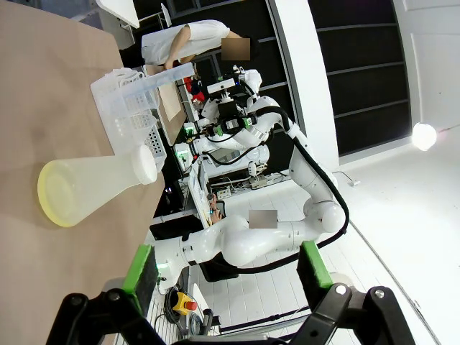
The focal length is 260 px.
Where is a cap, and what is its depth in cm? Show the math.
Location: (142, 159)
Edges: (139, 146), (148, 183)
Apparent size = √((148 − 139)² + (183 − 146)²) = 38 px
Actual size ≈ 4.9 cm
Distance from the camera = focal length × actual size / apparent size = 260 × 4.9 / 38 = 33.5 cm
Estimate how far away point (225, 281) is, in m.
3.281
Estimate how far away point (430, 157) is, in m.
4.239
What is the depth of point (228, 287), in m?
3.173
